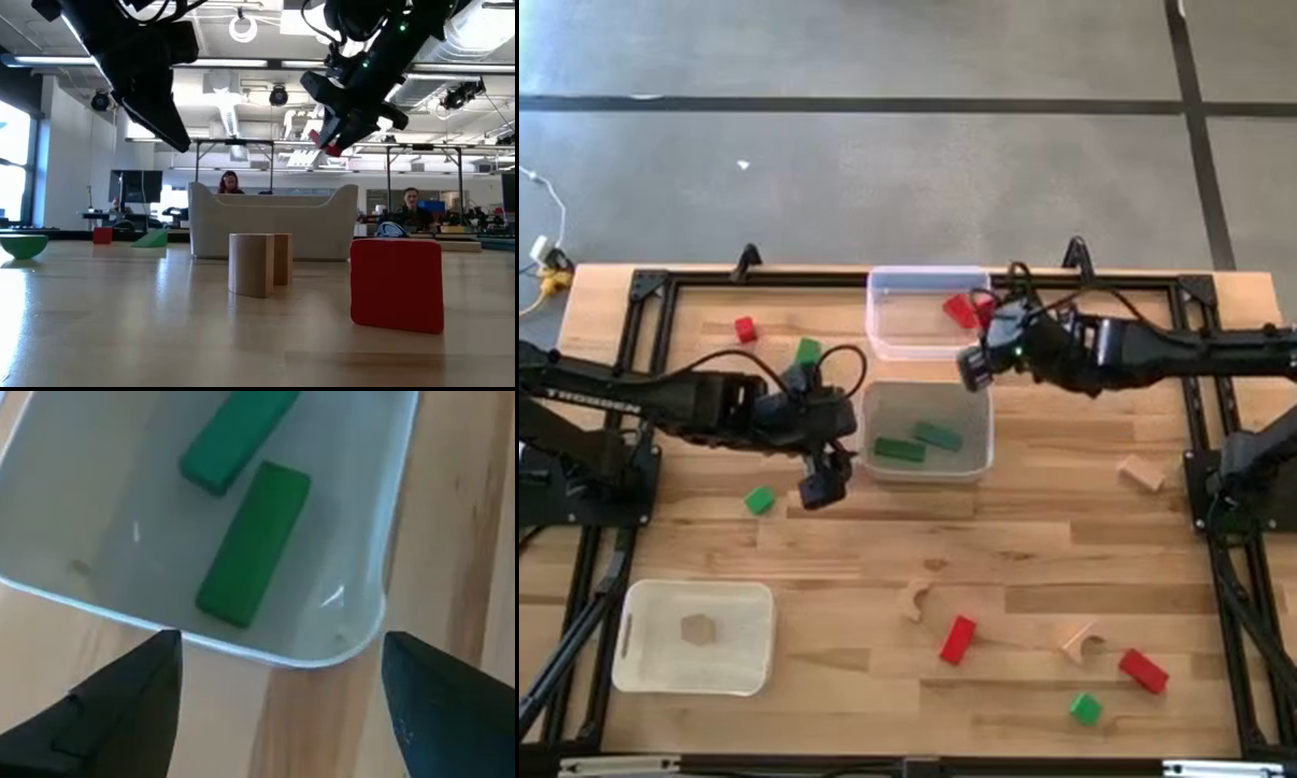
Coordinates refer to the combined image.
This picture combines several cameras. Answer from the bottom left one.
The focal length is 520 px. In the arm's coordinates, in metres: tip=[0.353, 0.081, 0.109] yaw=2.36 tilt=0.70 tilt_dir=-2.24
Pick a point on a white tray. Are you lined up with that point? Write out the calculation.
White tray: at (34, 563)
Spot straight below the gripper: (295, 706)
Error right in the image ≈ -0.100 m
Error up in the image ≈ 0.051 m
Image right, in the arm's axes = (cos(yaw), sin(yaw)) = (cos(2.36), sin(2.36)) = (-0.710, 0.704)
Image up, in the arm's axes = (-sin(yaw), cos(yaw)) = (-0.704, -0.710)
Move = error right × image right + error up × image up = -0.100 × (-0.710, 0.704) + 0.051 × (-0.704, -0.710) = (0.035, -0.107) m
Goal = tip + move = (0.353, 0.081) + (0.035, -0.107) = (0.388, -0.026) m
Length of the move = √(0.035² + (-0.107)²) = 0.113 m
Lined up (within 0.02 m)? 0.113 ≥ 0.02, so no
